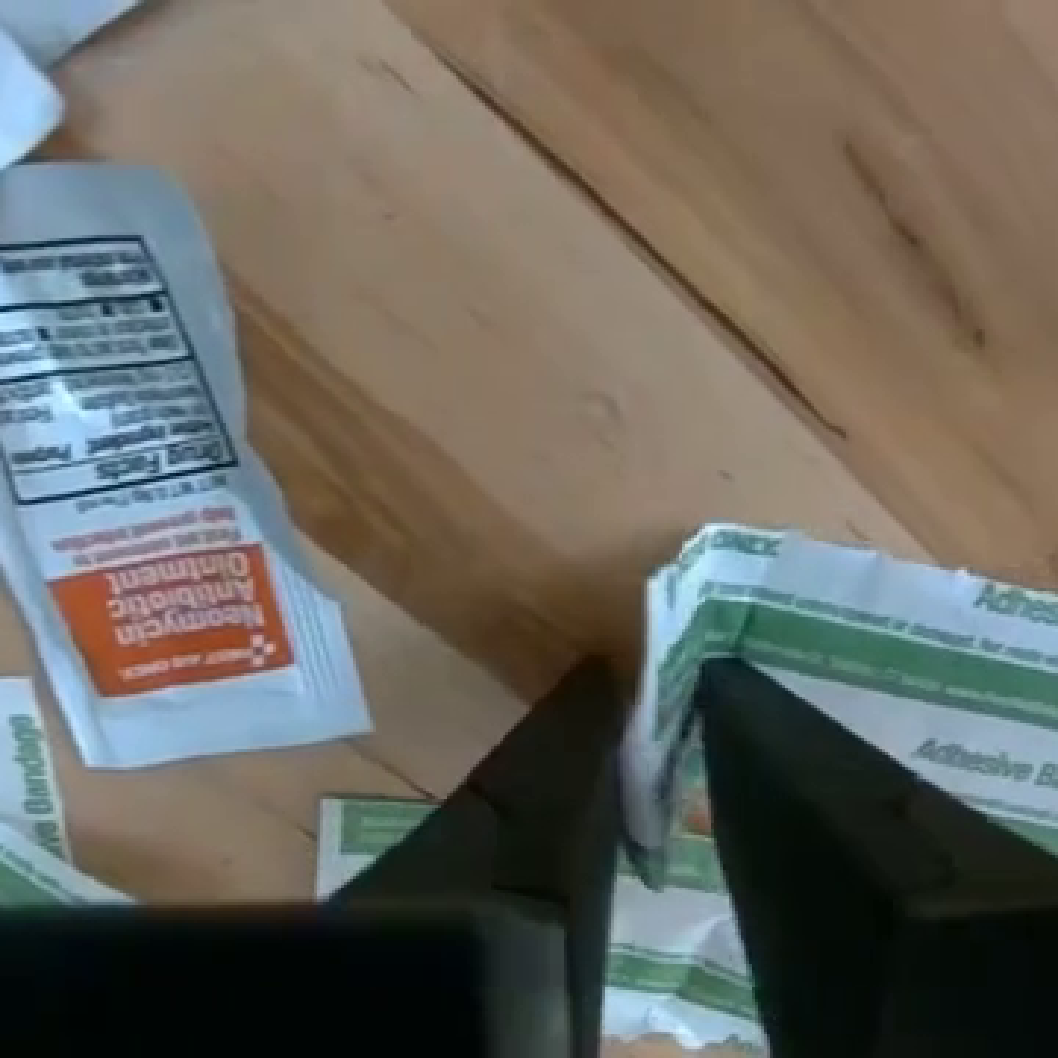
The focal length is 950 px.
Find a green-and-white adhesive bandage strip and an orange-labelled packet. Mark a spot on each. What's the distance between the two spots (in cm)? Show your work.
Green-and-white adhesive bandage strip: pixel (947, 692), depth ≈ 8.8 cm
Orange-labelled packet: pixel (124, 468), depth ≈ 6.7 cm
Offset in the image plane ≈ 6.9 cm
Depth offset = 8.8 − 6.7 = 2.1 cm
Straight-line distance = √(offset in the image plane² + depth offset²) = √(6.9² + 2.1²) = 7.2 cm
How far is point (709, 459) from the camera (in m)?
0.074
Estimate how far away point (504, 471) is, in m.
0.071
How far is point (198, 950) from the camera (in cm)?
3.4
